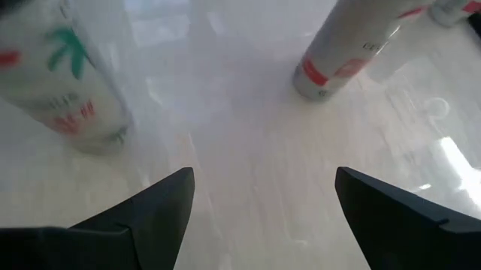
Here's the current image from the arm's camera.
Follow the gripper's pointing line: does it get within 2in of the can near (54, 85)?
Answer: no
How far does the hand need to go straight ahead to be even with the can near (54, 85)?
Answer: 0.026m
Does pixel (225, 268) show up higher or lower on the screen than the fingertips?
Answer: lower
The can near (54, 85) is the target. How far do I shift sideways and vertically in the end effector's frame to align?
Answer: left: 0.107m and up: 0.036m
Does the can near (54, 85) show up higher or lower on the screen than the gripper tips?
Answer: higher
